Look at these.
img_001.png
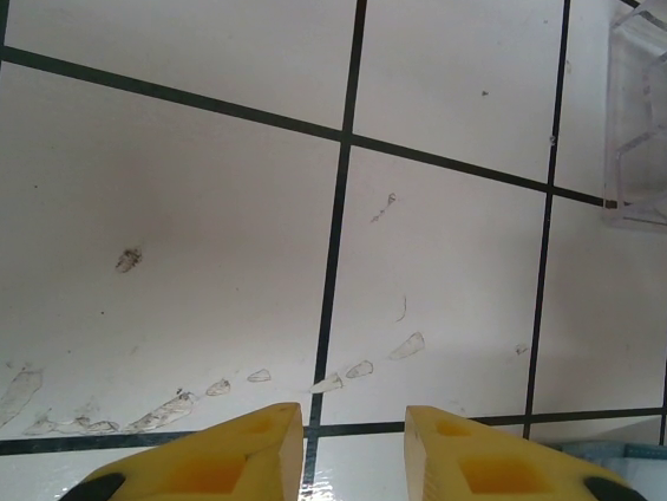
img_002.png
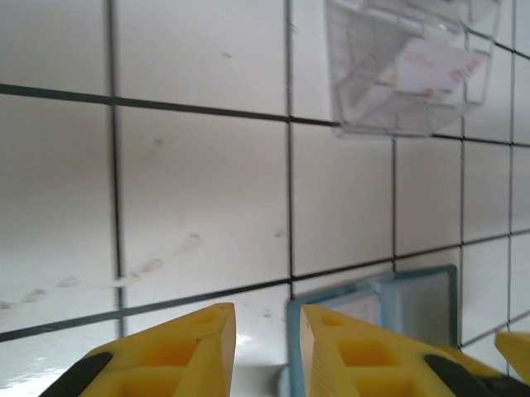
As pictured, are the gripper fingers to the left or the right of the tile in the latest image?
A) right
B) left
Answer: A)
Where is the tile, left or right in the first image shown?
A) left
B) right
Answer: B)
